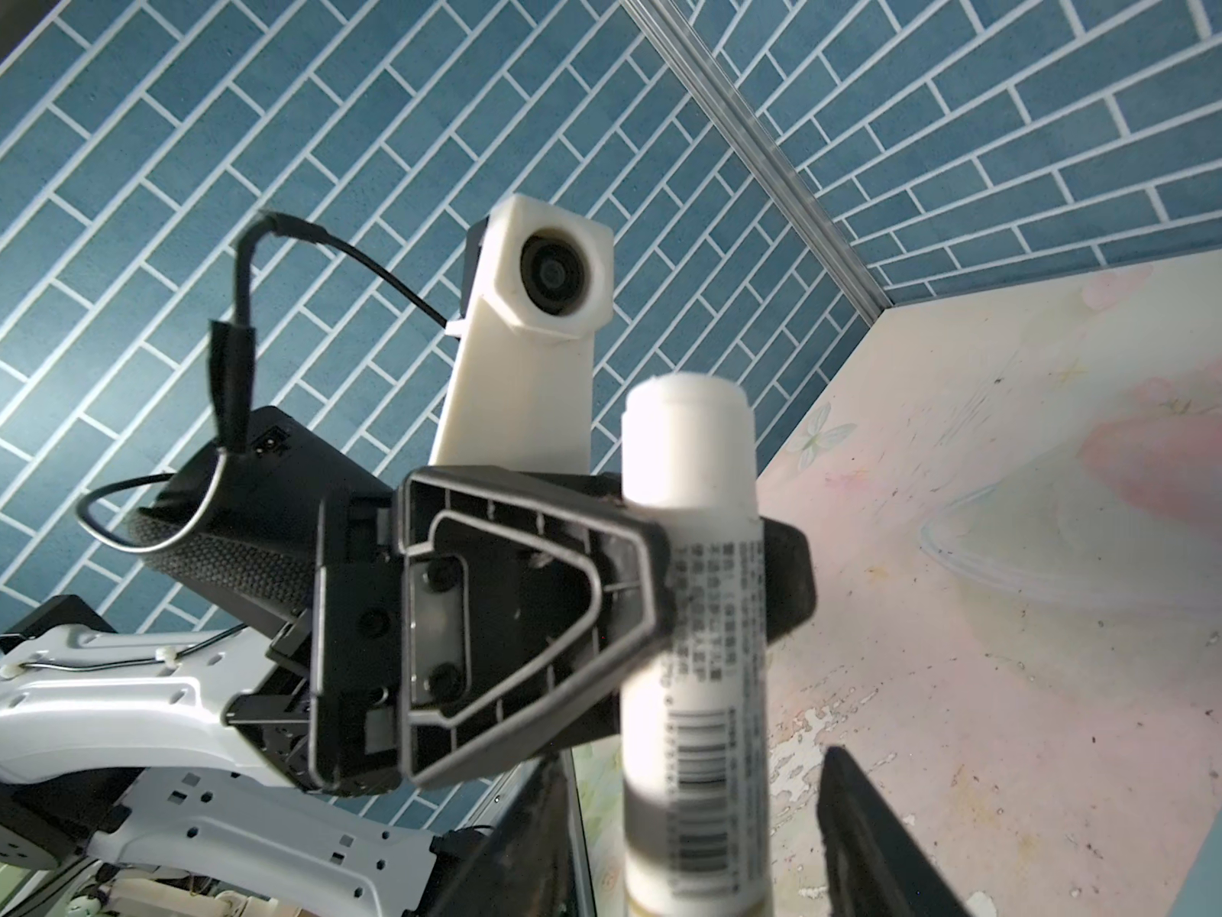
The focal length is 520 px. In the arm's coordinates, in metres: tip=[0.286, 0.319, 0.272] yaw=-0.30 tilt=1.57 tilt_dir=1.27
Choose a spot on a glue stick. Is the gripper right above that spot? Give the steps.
Glue stick: at (690, 636)
Going straight down, the gripper lands at: (680, 776)
Offset right in the picture ≈ 0.024 m
Offset up in the picture ≈ -0.002 m
Picture right, in the arm's axes = (cos(yaw), sin(yaw)) = (cos(-0.30), sin(-0.30)) = (0.955, -0.296)
Picture up, in the arm's axes = (-sin(yaw), cos(yaw)) = (0.296, 0.955)
Move = offset right × picture right + offset up × picture up = 0.024 × (0.955, -0.296) + (-0.002) × (0.296, 0.955) = (0.022, -0.009) m
Target = tip + move = (0.286, 0.319) + (0.022, -0.009) = (0.308, 0.310) m
Length of the move = √(0.022² + (-0.009)²) = 0.024 m
Lined up (within 0.02 m)? 0.024 ≥ 0.02, so no
